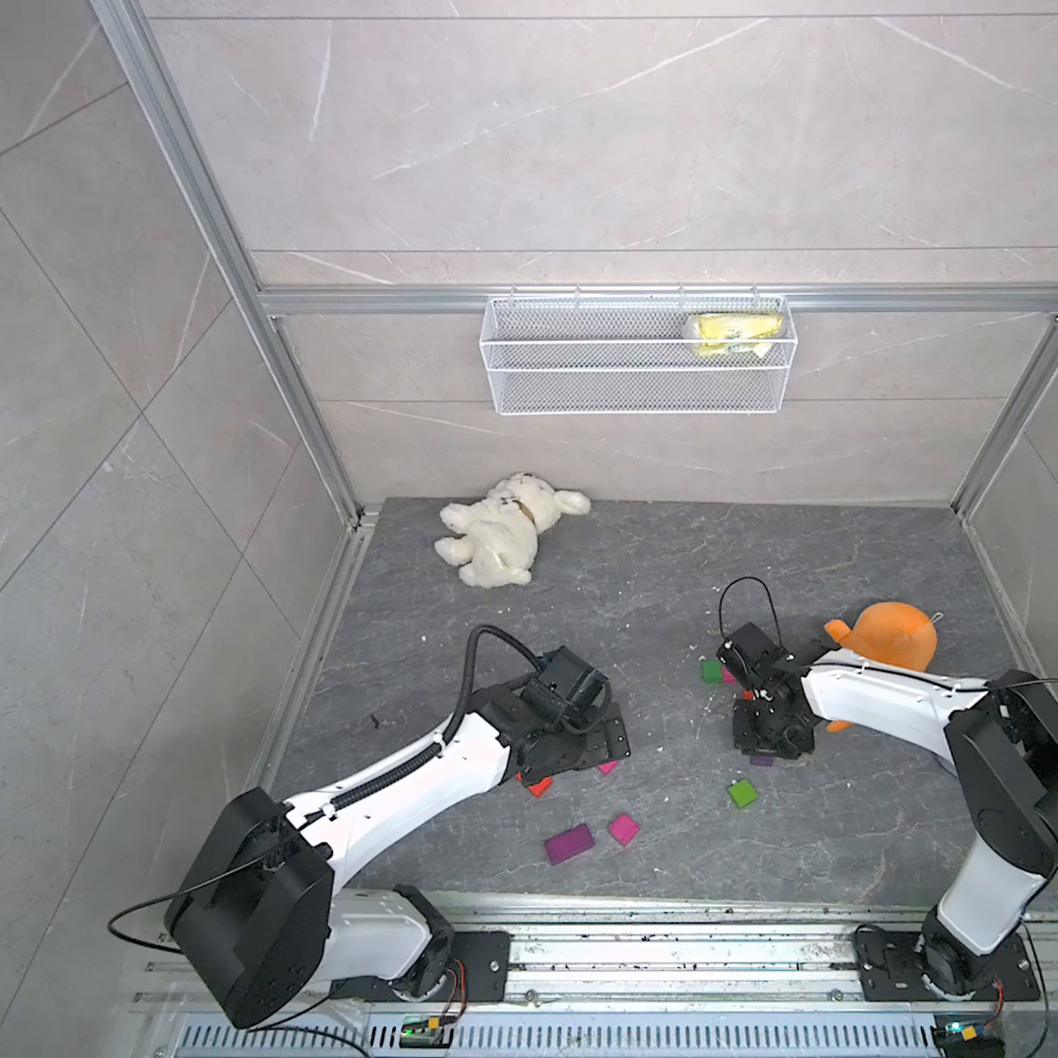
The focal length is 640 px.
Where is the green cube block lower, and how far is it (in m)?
(744, 793), 0.877 m
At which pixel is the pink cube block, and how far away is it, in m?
(625, 830), 0.848 m
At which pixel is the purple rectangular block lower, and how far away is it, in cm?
(565, 845), 83.7 cm
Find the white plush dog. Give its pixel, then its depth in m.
(495, 548), 1.044 m
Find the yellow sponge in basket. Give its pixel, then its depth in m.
(712, 334), 0.870 m
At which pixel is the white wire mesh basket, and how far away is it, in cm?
(681, 354), 91.5 cm
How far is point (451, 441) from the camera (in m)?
1.157
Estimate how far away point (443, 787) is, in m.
0.522
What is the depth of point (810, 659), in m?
0.680
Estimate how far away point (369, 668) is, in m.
1.019
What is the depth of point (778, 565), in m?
1.144
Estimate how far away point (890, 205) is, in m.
0.853
